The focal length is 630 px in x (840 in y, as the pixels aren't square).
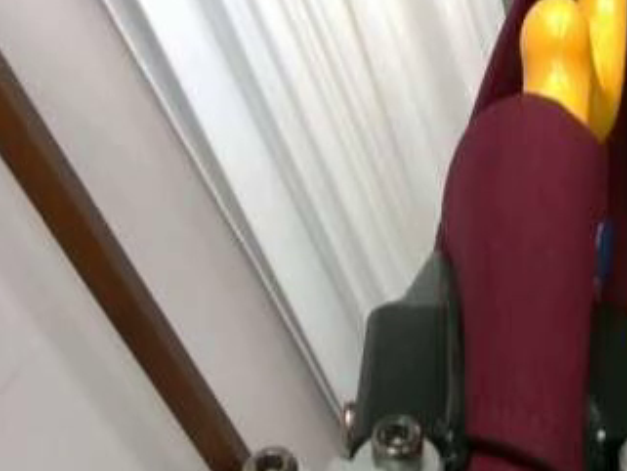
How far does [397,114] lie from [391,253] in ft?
0.648

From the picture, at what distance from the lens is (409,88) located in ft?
3.450

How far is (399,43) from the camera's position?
1.028 m

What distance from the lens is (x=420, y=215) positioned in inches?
44.45

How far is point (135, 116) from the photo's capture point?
3.811 ft

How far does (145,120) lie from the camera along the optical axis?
117.7cm

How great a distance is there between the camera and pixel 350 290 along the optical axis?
120.1 centimetres

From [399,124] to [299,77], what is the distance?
173mm

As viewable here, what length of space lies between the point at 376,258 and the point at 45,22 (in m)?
0.585

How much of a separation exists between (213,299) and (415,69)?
0.478 meters

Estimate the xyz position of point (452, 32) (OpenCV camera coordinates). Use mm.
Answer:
(226, -244, 1011)

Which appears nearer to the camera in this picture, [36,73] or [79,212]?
[79,212]

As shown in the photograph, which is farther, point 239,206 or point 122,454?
point 239,206

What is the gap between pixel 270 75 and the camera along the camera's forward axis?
41.87 inches

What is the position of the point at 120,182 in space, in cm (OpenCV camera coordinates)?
(-29.8, -6.0, 108.2)

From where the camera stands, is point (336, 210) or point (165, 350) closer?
point (165, 350)

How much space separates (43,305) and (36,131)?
21.0 centimetres

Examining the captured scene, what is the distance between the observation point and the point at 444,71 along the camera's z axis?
3.394 feet

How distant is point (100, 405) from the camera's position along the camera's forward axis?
894 millimetres

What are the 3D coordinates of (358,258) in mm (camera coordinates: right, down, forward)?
(88, 33, 1171)

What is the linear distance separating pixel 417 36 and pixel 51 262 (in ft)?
1.916
